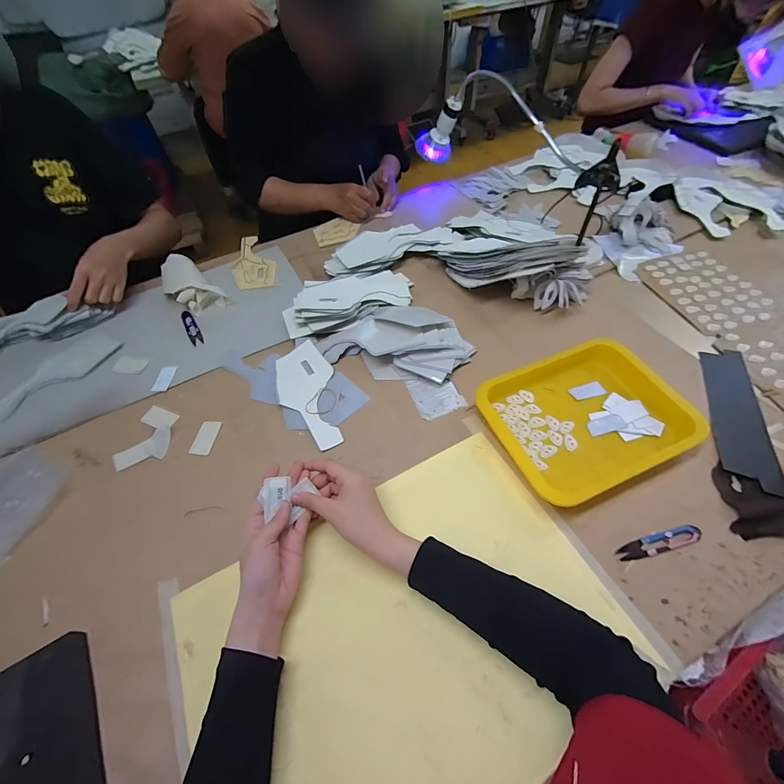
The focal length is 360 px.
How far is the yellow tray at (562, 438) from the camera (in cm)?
50.8
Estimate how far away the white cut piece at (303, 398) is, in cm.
58.1
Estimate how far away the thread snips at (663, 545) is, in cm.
42.3
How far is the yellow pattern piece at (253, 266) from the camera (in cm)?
80.2
